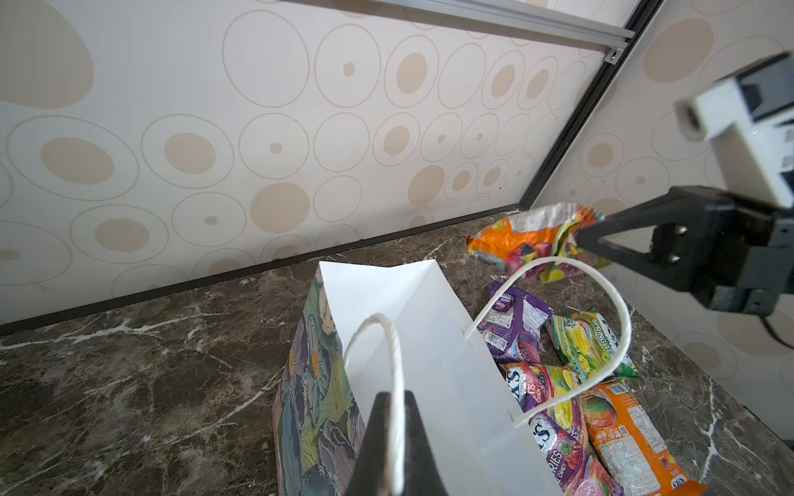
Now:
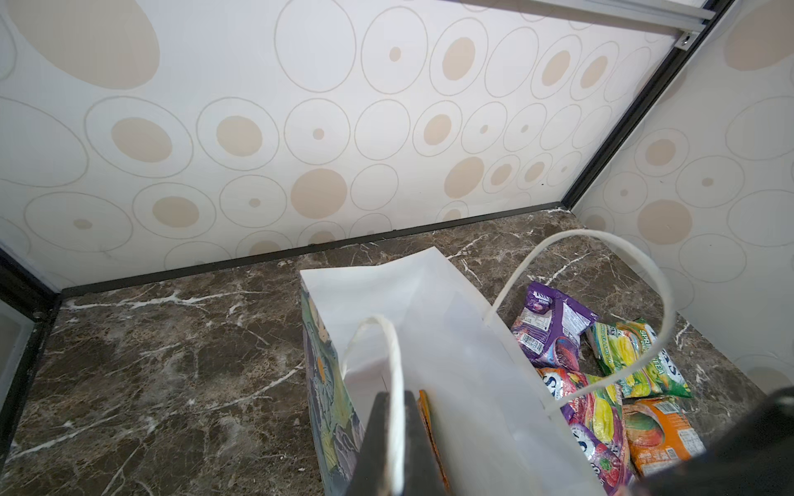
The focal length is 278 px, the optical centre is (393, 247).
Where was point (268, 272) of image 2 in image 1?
[229, 292]
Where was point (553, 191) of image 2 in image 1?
[510, 194]
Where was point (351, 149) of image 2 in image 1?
[311, 162]
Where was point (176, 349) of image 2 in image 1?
[127, 383]
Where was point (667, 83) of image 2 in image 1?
[601, 93]
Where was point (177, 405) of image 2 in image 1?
[129, 444]
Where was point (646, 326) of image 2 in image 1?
[598, 315]
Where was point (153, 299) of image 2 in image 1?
[99, 331]
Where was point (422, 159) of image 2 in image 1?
[383, 169]
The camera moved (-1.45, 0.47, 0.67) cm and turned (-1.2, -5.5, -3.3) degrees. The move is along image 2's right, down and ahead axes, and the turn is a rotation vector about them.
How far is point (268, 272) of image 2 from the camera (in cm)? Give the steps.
Same point in image 1: (229, 292)
Lens distortion: small
With the camera's turn undone = (229, 292) rotated by (1.2, 5.5, 3.3) degrees = (262, 276)
Parallax in x = 262 − 268 = -6 px, too small to triangulate
Estimated depth ≈ 50.4 cm
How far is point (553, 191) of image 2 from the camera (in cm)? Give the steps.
Same point in image 1: (510, 194)
Lens distortion: small
With the camera's turn undone = (510, 194) rotated by (1.2, 5.5, 3.3) degrees = (547, 193)
Parallax in x = 547 − 553 = -6 px, too small to triangulate
Estimated depth ≈ 83.2 cm
